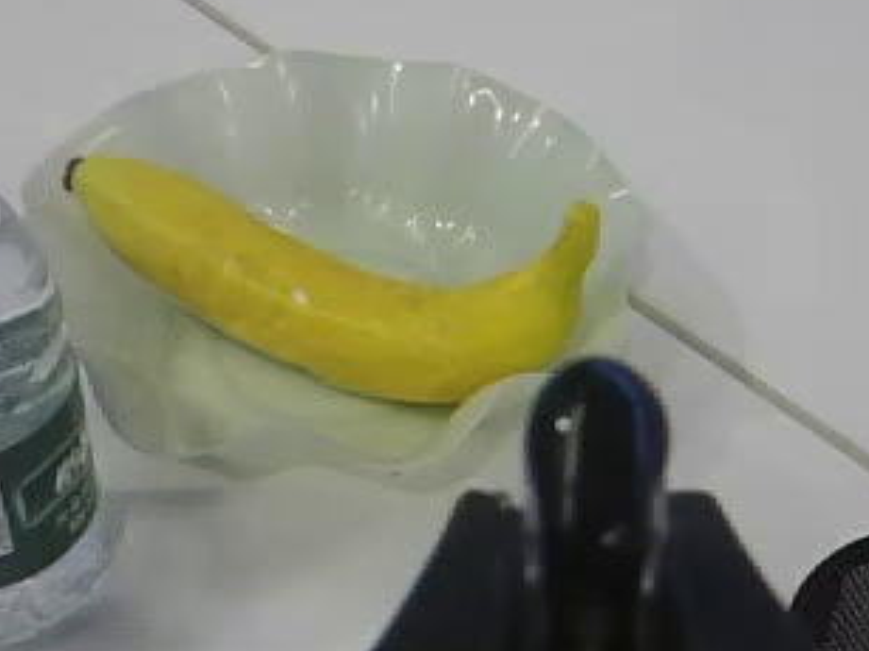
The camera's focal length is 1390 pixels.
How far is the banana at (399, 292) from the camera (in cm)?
50.3
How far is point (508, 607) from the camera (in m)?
0.096
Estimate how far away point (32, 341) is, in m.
0.362
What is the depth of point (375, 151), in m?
0.566
